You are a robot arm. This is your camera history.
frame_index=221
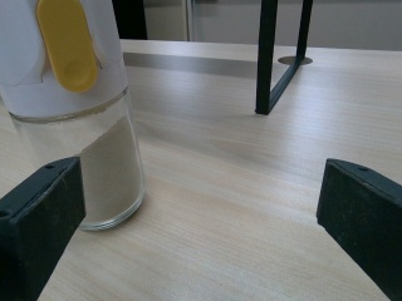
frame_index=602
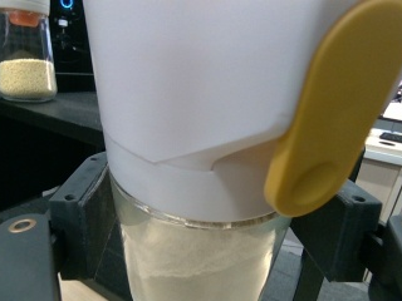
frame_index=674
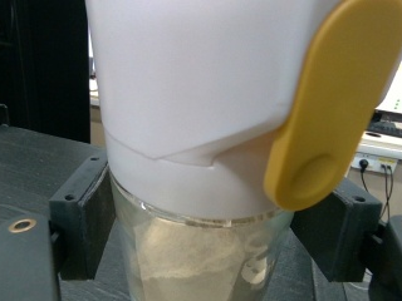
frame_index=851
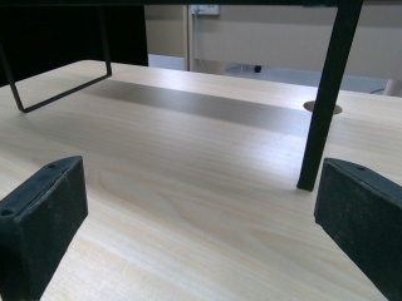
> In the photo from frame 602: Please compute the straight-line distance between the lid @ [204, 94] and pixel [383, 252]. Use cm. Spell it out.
Six centimetres.
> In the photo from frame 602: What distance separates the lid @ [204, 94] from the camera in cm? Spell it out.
Five centimetres.
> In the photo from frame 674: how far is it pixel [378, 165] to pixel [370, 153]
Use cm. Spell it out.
Eight centimetres.
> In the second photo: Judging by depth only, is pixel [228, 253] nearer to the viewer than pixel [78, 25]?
Yes.
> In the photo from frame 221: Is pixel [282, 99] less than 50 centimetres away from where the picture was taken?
Yes.
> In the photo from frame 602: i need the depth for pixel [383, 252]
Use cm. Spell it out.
Seven centimetres.
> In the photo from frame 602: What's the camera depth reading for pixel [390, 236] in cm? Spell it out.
Seven centimetres.
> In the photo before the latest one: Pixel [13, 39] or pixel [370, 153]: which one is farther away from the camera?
Pixel [370, 153].
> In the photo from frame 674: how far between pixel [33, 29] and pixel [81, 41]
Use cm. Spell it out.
Twenty-five centimetres.
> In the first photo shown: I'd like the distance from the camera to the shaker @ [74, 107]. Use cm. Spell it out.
Eleven centimetres.
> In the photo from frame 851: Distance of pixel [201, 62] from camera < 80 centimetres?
No.
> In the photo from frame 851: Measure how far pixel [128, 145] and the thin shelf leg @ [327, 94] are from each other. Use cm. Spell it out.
Twenty-two centimetres.
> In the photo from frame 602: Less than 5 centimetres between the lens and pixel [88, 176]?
No.
